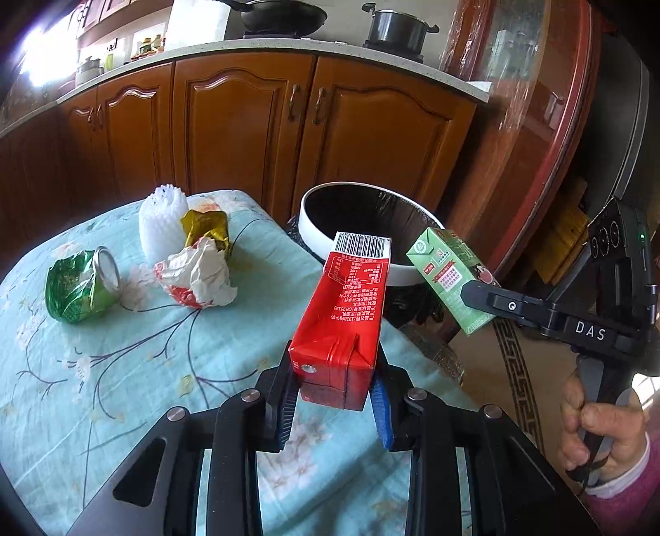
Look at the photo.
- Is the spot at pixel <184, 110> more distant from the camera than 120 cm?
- no
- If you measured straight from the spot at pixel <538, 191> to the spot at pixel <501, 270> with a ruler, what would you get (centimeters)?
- 20.6 cm
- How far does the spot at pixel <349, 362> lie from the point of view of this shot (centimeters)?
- 8.8 cm
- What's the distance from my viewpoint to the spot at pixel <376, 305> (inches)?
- 4.2 in
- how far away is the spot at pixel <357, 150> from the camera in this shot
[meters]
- 0.673 m
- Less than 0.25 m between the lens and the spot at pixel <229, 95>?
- no
